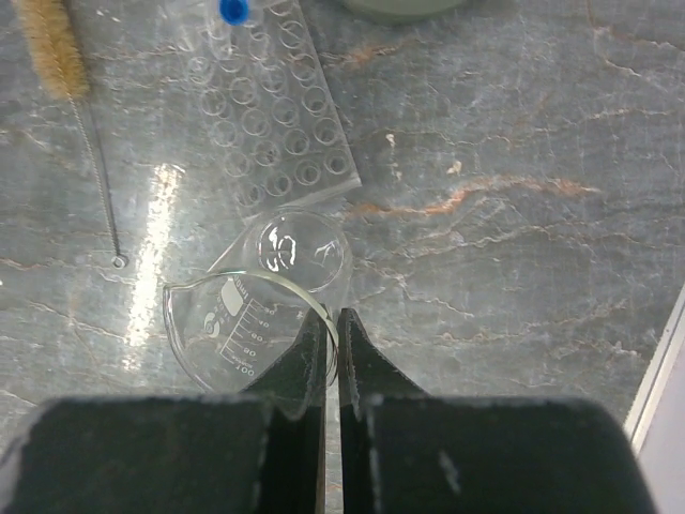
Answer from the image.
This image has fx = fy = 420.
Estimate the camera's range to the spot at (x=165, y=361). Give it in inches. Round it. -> About 12 inches.
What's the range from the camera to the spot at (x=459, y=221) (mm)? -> About 285 millimetres.
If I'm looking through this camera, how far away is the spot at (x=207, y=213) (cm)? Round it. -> About 28 centimetres.
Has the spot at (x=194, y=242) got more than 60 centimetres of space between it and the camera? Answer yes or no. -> No.
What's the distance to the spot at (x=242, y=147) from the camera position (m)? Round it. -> About 0.25 metres.
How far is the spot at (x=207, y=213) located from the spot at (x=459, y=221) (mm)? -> About 171 millimetres.
